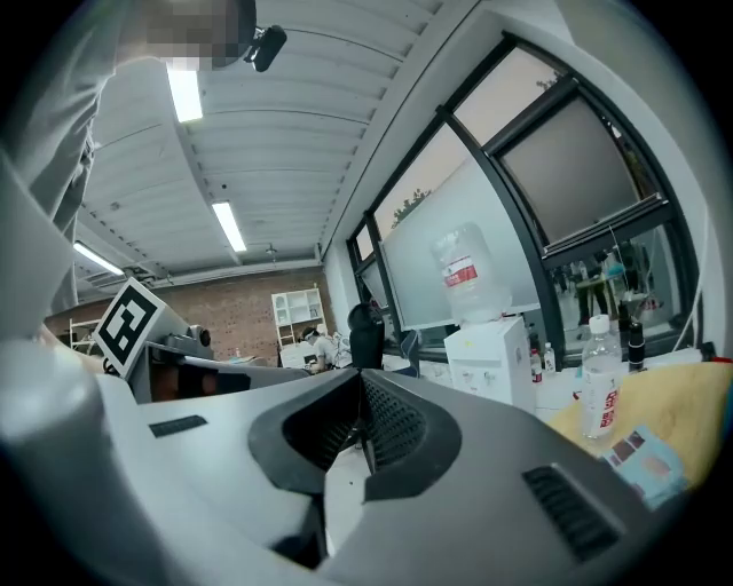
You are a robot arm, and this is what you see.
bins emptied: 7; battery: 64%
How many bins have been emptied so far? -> You have emptied 7 bins so far.
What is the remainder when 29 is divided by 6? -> The remainder is 5.
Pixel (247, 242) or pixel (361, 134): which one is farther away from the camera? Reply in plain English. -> Looks like pixel (247, 242).
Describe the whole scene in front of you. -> Your gripper's grey and black jaws fill the lower part of the view, with a clear bottle on a yellow surface to the right and a white water dispenser beside large windows. On the left, a person leans in near a black-and-white square marker. Farther back there is a brick wall, a white shelf and someone in light clothing, under a white ceiling with strip lights.
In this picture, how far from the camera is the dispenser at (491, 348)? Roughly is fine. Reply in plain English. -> I'd estimate 0.6 metres.
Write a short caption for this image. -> A gripper's wide-angle view of a workspace with a water dispenser by the windows.
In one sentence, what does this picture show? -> It is a fisheye view past a grey and black gripper into a bright indoor workspace with a water dispenser, a plastic bottle and large dark-framed windows.
